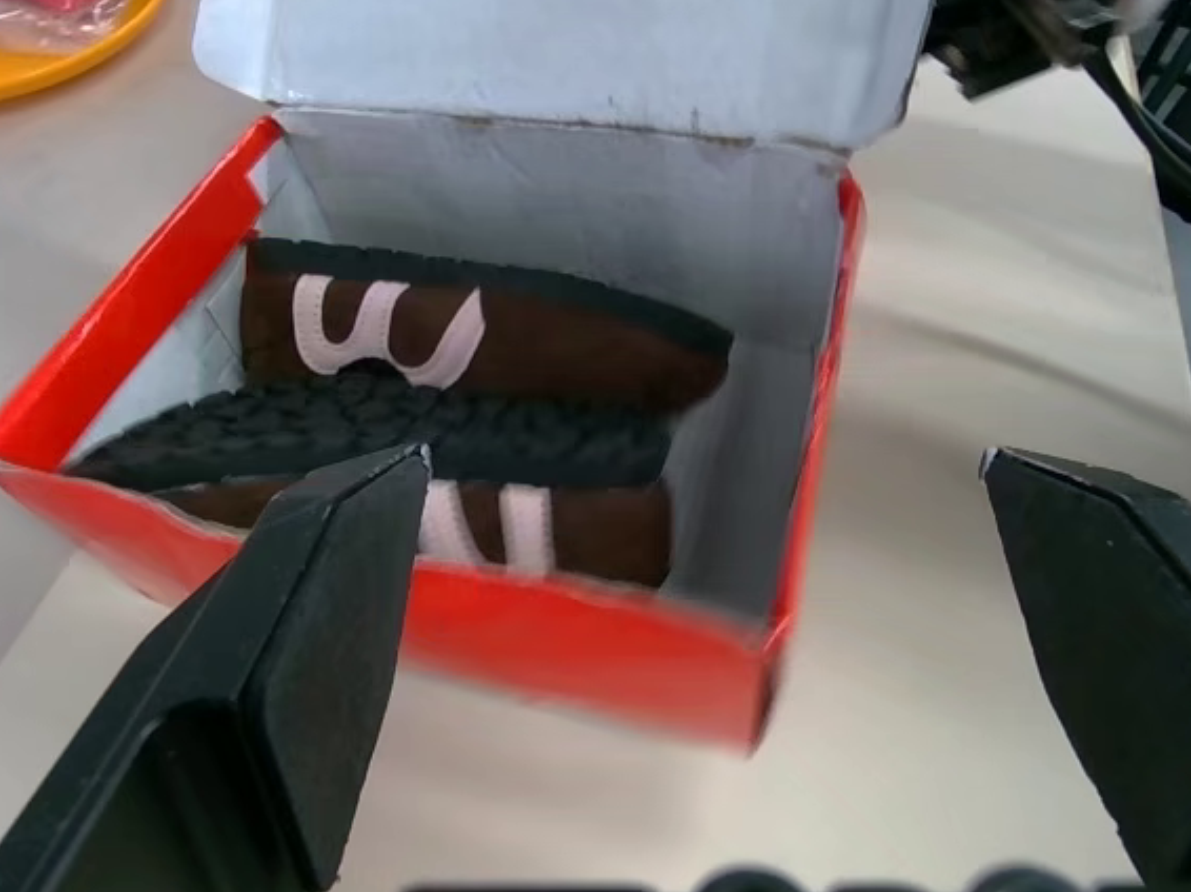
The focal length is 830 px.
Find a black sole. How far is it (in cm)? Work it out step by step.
Position in the image: (285, 430)
Endpoints: (122, 433), (665, 428)
Apparent span = √((665 - 122)² + (433 - 428)²) = 543 px
Physical span ≈ 14.4 cm
Distance from the camera = focal length × physical span / apparent span = 830 × 14.4 / 543 = 22.0 cm
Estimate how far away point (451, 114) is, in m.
0.249
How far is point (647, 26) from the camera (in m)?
0.234
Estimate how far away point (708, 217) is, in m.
0.256
